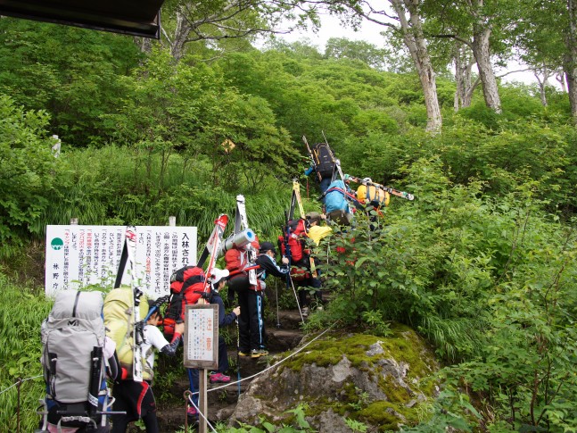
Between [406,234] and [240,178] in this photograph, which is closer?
[406,234]

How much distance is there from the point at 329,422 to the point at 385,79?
35.1 metres

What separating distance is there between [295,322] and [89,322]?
15.5 ft

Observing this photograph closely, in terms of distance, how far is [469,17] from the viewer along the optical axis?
1455cm

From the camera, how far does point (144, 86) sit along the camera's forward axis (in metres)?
9.88

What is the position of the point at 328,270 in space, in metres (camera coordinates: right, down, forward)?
(0.49, 0.65, 6.00)

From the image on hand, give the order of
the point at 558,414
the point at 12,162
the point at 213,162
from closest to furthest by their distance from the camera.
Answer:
the point at 558,414, the point at 12,162, the point at 213,162

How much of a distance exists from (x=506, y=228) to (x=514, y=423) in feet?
12.4

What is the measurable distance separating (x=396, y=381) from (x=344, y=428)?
0.80m

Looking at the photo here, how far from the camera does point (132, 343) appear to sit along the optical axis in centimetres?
494

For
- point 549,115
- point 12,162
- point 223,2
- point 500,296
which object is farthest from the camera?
point 223,2

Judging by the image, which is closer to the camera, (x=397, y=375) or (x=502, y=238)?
(x=397, y=375)

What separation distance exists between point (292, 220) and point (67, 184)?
4545 millimetres

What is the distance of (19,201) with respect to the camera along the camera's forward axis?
945 cm

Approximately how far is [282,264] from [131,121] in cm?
444

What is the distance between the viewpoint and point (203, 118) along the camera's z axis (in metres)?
10.8

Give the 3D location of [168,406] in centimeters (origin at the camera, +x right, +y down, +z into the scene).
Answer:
(-170, 268, 698)

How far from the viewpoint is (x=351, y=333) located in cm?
605

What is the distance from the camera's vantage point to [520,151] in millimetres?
11365

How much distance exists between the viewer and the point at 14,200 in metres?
9.27

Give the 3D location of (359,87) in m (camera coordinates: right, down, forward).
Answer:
(4.58, -8.24, 31.60)

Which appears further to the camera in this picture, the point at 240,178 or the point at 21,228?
the point at 240,178

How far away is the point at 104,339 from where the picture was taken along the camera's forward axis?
450 centimetres
